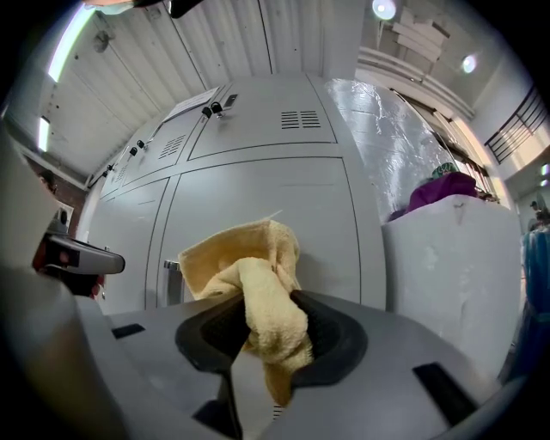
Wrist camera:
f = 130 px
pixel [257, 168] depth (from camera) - 16.9 centimeters
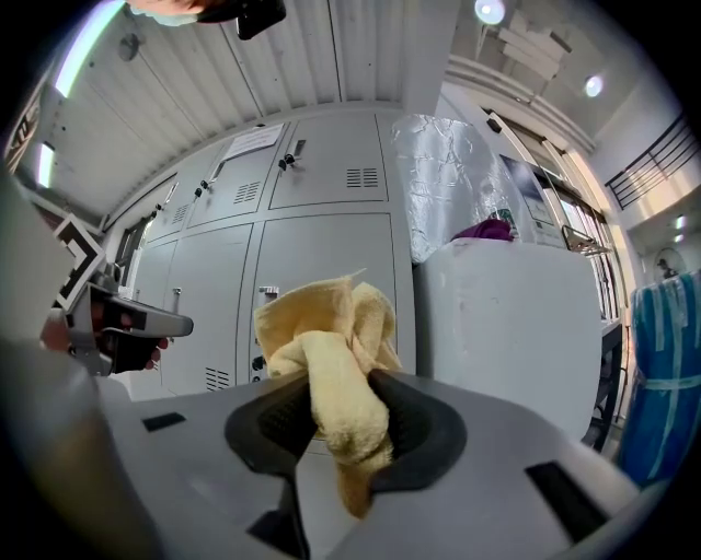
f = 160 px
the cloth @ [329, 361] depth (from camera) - 9.2 centimeters
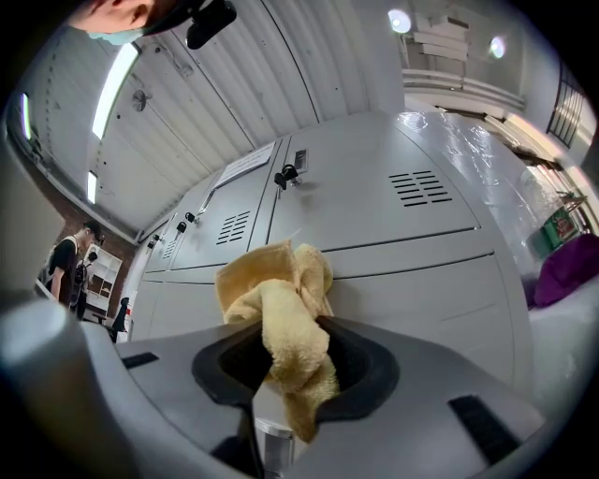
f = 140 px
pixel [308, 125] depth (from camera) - 113.0 centimeters
